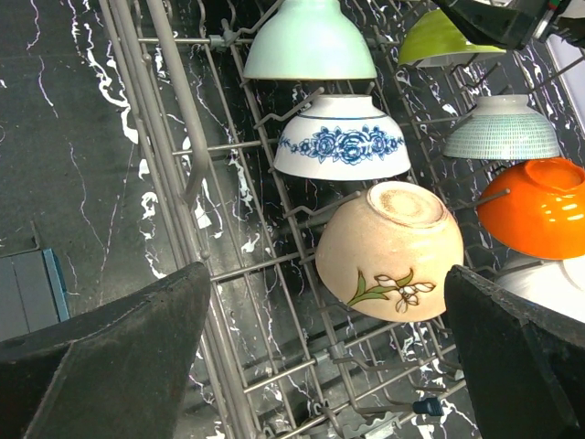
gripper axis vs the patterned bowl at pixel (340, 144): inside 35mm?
No
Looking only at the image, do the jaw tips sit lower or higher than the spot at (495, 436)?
Higher
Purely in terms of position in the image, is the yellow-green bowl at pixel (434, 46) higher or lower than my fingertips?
Higher
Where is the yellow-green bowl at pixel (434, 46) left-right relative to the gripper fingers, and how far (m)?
Right 0.105m
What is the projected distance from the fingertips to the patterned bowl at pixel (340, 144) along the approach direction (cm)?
14.9cm
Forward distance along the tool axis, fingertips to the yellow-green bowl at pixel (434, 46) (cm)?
30.6cm
